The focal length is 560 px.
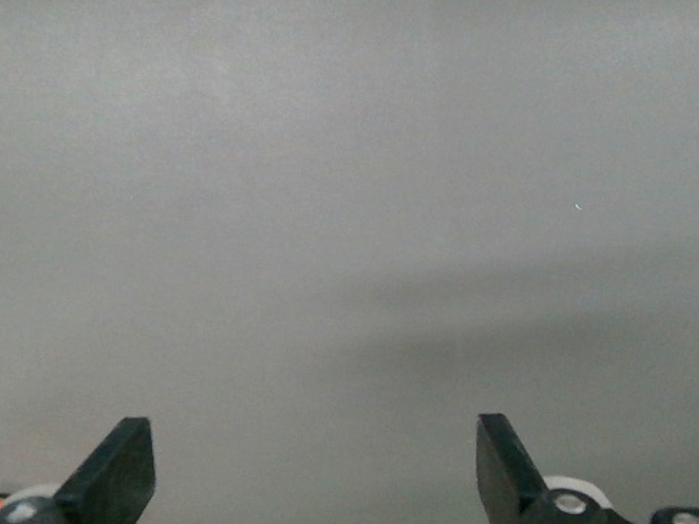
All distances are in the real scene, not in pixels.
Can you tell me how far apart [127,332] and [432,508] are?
395 mm

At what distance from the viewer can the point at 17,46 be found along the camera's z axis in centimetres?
52.8

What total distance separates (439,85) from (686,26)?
0.846 ft

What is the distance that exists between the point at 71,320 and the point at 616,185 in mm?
590

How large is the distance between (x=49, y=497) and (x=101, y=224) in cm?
49.5

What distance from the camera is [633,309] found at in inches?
23.87

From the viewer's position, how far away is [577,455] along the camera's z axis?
0.640m

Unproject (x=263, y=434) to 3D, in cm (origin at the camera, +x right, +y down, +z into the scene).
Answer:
(-9.5, 18.9, 61.9)

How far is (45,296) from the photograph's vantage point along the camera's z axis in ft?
1.901

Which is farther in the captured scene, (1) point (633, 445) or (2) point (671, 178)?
(1) point (633, 445)

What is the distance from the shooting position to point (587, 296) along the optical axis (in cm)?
60.1

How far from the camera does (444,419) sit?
62.4 centimetres

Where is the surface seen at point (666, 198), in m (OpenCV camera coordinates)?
(0.337, -0.067, 0.583)

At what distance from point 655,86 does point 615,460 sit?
0.416 metres

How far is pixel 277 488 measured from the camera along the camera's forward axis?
63.3cm

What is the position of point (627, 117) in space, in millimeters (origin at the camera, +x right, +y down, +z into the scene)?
(287, -150, 564)

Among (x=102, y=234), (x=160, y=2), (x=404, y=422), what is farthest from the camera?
(x=404, y=422)

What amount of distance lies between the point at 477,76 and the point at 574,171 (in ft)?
0.467

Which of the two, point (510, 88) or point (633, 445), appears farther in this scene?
point (633, 445)

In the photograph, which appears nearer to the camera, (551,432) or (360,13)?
(360,13)

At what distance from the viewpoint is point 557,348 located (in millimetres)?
612

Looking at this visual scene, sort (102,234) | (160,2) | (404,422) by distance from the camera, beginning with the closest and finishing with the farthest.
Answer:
(160,2) → (102,234) → (404,422)

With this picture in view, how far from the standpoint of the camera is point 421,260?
1.923 ft
